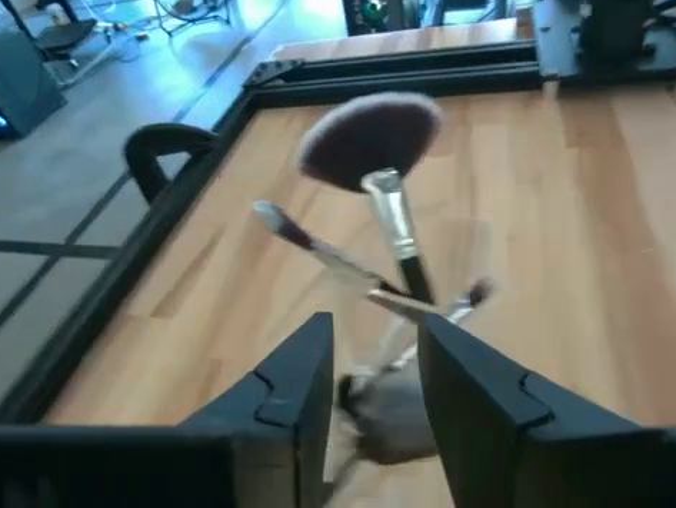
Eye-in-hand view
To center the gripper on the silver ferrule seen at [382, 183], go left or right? Right, judging by the image.
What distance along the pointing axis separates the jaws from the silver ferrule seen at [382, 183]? That'd be 127 mm.
